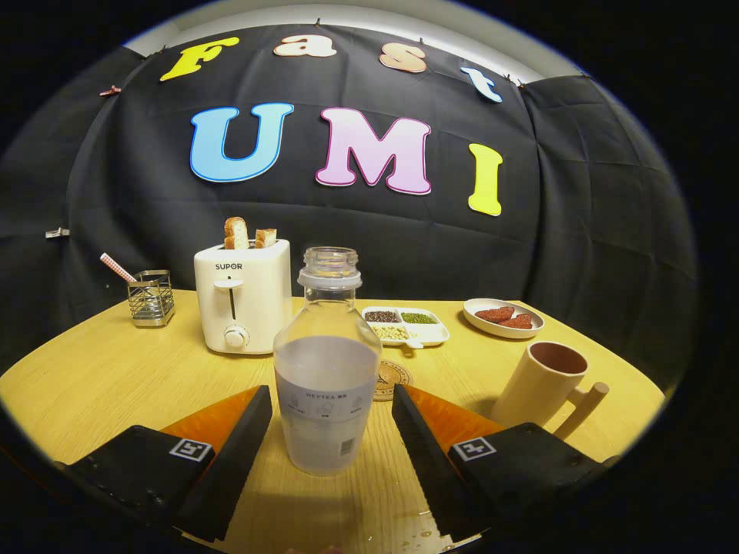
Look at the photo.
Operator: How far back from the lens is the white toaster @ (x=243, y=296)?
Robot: 277 mm.
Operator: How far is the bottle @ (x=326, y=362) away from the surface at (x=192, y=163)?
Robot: 742 mm.
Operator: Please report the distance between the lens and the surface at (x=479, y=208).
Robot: 790 mm.
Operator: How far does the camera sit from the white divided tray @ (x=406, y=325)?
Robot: 450 mm.
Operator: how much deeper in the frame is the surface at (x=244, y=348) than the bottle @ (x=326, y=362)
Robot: 188 mm.
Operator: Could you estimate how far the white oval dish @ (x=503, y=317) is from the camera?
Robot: 522 mm.
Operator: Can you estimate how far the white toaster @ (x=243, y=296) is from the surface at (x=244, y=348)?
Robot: 87 mm.
